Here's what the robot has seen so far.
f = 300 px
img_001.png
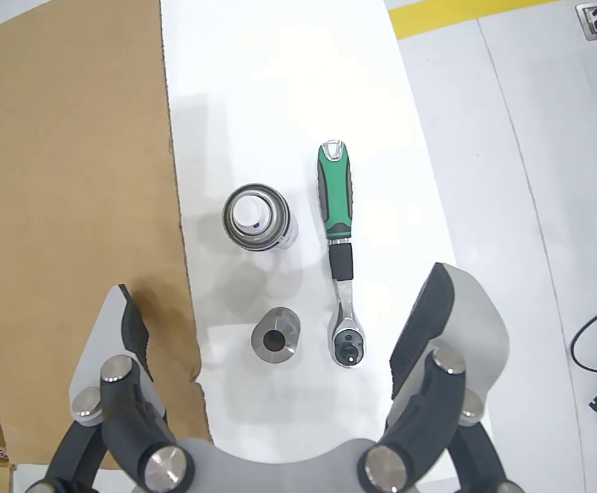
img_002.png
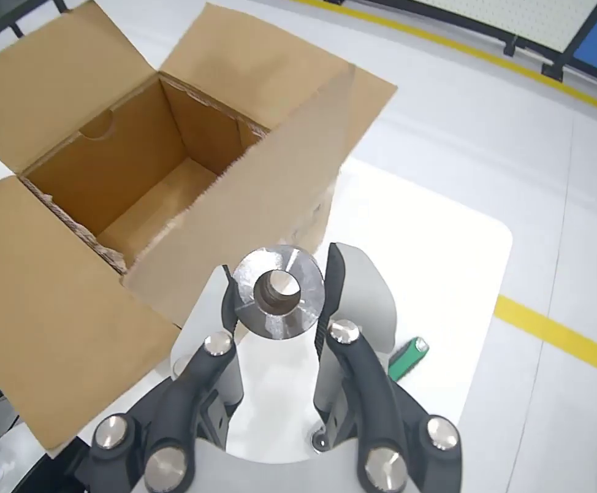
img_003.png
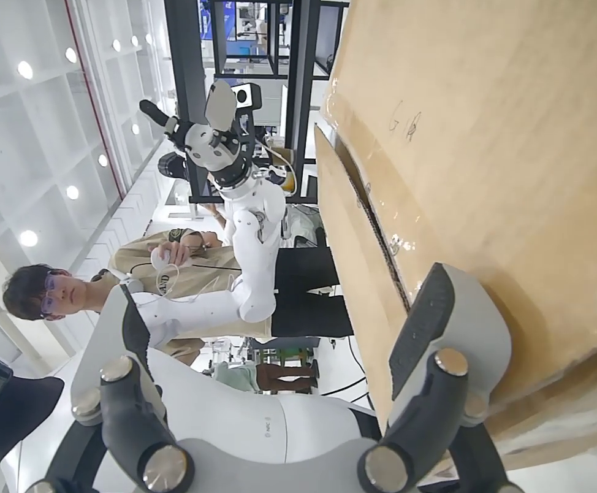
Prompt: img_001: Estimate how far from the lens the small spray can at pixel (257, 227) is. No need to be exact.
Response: Depth: 19 cm.

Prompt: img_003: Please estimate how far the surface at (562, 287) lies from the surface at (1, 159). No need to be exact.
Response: About 459 cm apart.

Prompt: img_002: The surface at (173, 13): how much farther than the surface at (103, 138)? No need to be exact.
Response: The surface at (173, 13) sits 157 cm further back.

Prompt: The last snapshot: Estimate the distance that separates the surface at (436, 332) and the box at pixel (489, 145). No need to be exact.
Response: Best guess: 6 cm.

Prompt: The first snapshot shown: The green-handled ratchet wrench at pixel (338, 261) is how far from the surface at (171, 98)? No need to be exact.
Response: Looks like 23 cm.

